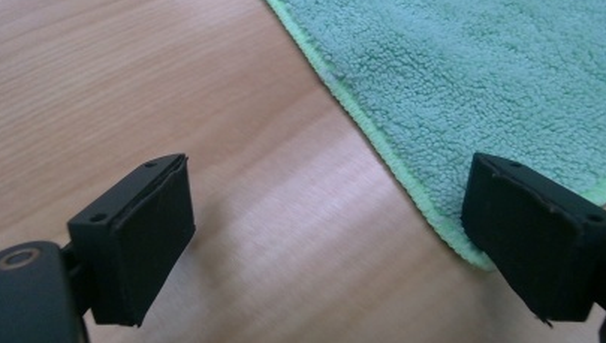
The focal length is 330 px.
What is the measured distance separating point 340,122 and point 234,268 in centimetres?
6.2

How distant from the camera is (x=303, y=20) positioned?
0.139 meters

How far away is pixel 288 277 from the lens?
9.8 centimetres

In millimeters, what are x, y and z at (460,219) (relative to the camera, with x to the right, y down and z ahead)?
(50, 15, 102)

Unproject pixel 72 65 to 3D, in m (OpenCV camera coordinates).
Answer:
(-0.096, -0.044, 0.136)

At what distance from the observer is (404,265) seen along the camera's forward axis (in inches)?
3.85

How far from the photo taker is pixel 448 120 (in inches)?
4.58

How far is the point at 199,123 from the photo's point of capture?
4.79 inches

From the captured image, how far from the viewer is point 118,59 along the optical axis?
13.6cm

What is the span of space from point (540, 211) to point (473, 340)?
0.045 metres

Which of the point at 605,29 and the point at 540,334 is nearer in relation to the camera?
the point at 540,334

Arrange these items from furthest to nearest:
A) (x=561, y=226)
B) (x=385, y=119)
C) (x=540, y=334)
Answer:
(x=385, y=119), (x=540, y=334), (x=561, y=226)

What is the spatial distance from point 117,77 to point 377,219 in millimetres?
117

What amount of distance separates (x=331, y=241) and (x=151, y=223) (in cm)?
5.3

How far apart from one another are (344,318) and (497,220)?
0.049 m

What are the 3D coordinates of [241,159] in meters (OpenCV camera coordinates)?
(-0.022, -0.004, 0.115)

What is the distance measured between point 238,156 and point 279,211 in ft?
0.083

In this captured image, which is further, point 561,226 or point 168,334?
point 168,334

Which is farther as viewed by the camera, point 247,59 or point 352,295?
point 247,59

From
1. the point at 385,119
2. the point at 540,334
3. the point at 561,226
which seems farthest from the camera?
the point at 385,119

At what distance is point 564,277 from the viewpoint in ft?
0.202

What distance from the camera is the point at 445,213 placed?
103 mm

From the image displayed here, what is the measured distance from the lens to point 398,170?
0.110 metres
